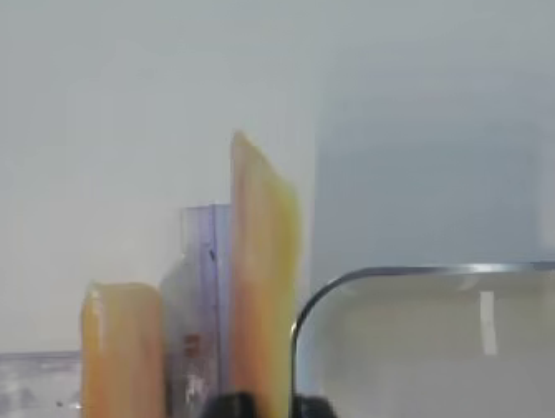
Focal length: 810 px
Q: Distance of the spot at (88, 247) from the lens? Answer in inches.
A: Approximately 11 in.
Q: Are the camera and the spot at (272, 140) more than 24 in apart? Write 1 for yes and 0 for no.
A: 0
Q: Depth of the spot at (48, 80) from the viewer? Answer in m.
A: That's 0.29 m.
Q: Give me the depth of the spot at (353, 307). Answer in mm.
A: 285 mm.
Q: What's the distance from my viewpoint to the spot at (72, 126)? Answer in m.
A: I'd say 0.29 m.
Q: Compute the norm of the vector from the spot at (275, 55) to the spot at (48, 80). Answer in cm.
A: 8 cm or so.
